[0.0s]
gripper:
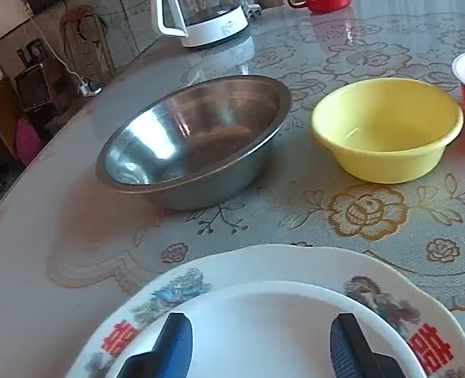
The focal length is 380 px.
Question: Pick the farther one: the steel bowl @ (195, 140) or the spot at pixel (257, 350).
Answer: steel bowl @ (195, 140)

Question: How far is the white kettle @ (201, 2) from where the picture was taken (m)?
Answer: 0.641

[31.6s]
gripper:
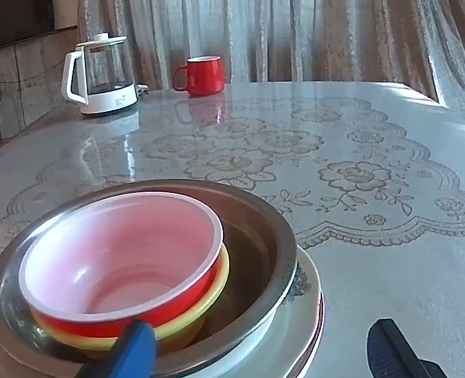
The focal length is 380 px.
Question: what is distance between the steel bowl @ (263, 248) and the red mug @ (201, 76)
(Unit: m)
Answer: 0.710

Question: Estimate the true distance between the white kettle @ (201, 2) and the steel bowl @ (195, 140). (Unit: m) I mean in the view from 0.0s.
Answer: 0.411

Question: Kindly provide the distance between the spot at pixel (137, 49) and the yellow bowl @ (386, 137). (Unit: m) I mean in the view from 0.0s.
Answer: 2.224

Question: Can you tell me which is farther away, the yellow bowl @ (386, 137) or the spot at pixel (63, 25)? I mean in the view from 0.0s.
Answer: spot at pixel (63, 25)

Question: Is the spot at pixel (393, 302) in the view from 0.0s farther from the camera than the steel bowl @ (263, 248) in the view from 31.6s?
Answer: No.

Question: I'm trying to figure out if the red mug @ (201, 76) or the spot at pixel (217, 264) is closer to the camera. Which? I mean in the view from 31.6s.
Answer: spot at pixel (217, 264)

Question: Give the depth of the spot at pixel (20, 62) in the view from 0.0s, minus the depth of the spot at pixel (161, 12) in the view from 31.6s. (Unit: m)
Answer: 0.599

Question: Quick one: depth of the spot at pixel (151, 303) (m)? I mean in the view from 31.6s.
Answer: 0.152

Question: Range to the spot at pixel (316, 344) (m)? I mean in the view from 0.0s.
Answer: 0.161

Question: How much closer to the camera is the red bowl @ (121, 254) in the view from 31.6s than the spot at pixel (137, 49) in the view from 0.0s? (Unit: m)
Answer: 1.983

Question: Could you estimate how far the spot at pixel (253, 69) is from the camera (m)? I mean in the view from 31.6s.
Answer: 2.000

